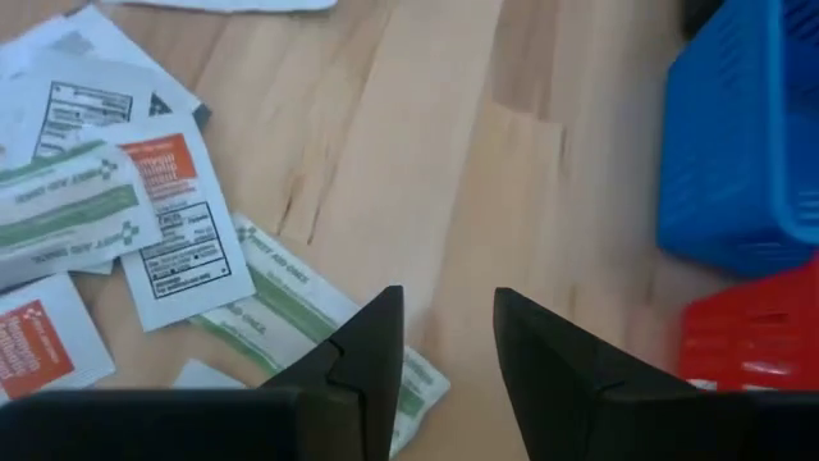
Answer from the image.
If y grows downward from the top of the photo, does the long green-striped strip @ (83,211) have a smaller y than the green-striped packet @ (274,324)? yes
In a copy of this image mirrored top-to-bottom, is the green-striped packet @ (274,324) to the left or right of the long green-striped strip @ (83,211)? right
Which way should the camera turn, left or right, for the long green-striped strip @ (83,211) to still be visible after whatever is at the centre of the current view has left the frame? left
